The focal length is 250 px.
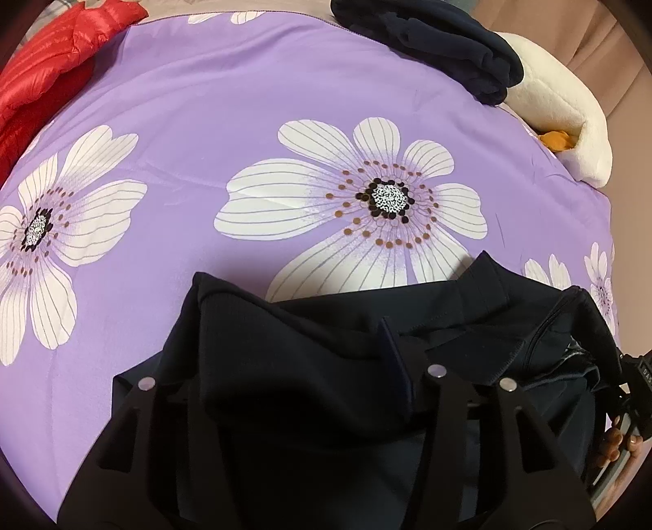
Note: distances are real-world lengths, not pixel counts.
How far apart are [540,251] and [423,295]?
9.56 inches

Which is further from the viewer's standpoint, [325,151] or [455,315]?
[325,151]

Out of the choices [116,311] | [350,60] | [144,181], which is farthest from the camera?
[350,60]

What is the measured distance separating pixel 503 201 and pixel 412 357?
288 mm

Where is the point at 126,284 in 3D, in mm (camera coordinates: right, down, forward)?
(-128, 16, 123)

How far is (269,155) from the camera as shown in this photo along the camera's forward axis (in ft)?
0.631

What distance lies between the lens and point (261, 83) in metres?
0.231

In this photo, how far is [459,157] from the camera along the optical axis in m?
0.271

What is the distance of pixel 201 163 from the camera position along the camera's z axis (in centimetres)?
17.3

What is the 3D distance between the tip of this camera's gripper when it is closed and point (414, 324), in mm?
63

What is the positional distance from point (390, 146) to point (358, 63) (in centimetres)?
13.4

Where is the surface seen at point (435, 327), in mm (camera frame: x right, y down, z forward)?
(73, 46, 153)

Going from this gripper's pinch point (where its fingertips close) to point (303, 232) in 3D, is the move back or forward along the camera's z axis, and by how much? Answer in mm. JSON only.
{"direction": "forward", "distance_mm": 40}

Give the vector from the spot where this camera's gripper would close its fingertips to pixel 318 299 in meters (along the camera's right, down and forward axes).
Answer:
(-0.004, -0.012, 0.016)

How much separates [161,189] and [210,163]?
0.045 m

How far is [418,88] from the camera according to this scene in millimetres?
263

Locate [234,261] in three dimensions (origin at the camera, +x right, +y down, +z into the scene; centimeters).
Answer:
(-5.8, 0.1, 15.0)

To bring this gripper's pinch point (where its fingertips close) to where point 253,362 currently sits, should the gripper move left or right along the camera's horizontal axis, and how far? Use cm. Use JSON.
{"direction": "left", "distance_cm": 2.2}

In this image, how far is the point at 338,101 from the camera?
24.8cm

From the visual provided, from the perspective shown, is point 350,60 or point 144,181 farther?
point 350,60

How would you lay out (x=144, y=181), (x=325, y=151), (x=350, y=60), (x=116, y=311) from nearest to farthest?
(x=116, y=311)
(x=144, y=181)
(x=325, y=151)
(x=350, y=60)

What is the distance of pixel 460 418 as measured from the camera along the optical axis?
0.176ft

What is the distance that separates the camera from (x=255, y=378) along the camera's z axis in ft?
0.220

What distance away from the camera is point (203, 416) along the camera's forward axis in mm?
56

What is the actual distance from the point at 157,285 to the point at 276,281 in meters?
0.077

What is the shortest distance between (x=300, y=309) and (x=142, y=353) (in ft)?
0.335

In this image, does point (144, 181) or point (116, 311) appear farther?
point (144, 181)
